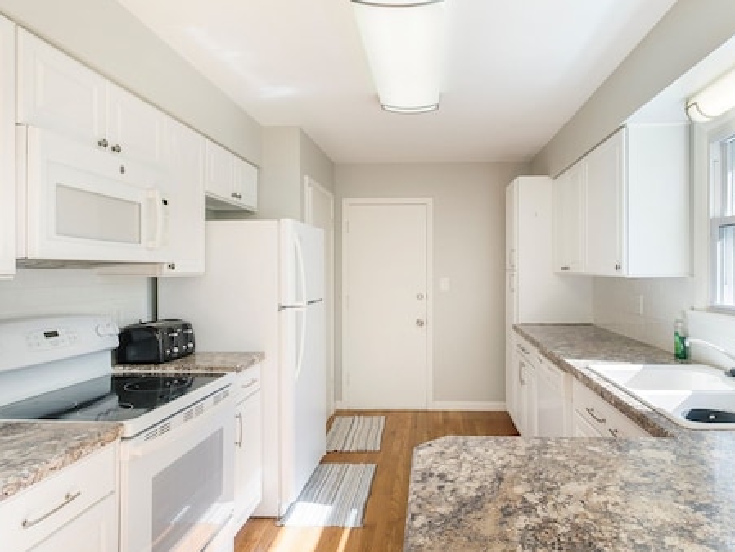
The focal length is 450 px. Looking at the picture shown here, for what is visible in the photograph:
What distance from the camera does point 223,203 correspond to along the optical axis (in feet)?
9.66

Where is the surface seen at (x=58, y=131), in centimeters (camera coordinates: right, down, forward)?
(-100, -48, 159)

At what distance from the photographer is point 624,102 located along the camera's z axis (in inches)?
81.7

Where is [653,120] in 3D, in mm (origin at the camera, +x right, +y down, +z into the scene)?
(1428, -775, 2070)

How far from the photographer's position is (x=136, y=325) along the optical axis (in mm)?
2412

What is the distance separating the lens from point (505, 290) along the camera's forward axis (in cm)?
414

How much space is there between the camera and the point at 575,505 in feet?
2.56

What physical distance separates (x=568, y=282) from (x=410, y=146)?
171 centimetres

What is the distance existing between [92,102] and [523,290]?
2948 millimetres

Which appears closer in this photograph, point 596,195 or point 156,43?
point 156,43

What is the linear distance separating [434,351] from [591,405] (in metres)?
2.48

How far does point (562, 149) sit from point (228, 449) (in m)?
2.87

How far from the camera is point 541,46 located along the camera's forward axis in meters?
1.98

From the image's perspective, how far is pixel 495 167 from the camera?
416 cm

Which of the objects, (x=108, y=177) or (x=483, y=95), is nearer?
(x=108, y=177)

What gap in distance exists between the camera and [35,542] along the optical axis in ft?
3.93

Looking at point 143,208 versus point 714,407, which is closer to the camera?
point 714,407

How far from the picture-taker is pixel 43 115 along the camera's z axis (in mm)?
1536

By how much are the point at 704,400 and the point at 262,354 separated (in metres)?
2.11

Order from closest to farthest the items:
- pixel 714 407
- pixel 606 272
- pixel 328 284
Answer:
pixel 714 407 → pixel 606 272 → pixel 328 284

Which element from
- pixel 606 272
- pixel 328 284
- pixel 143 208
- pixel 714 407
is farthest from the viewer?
pixel 328 284

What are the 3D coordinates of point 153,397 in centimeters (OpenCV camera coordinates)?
(-80, 46, 182)

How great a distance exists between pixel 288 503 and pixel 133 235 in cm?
170
